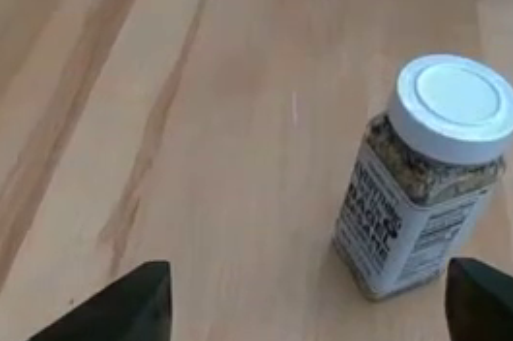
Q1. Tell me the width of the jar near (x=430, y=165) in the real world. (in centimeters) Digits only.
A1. 5.6

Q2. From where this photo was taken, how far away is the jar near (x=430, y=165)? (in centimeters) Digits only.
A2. 22.4

